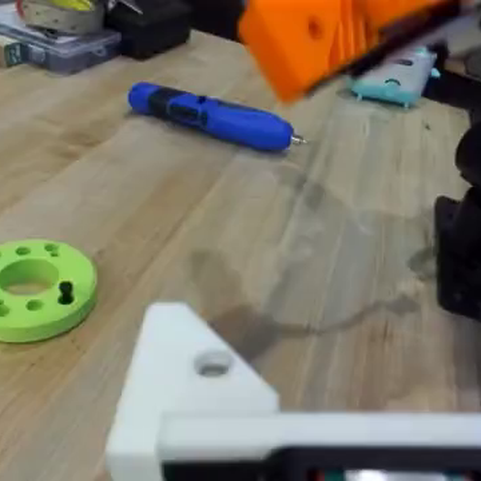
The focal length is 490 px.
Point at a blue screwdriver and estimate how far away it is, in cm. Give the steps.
Location: (238, 124)
Edges: (128, 96), (304, 141)
Apparent size = sqrt((304 - 128)^2 + (141 - 96)^2) = 182 px
True size ≈ 22.7 cm
Distance = focal length * true size / apparent size = 490 * 22.7 / 182 = 61.1 cm
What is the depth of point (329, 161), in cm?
61.9
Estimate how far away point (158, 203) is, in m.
0.470
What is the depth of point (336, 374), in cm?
35.2
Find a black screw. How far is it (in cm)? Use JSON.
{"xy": [66, 287], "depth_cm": 32.8}
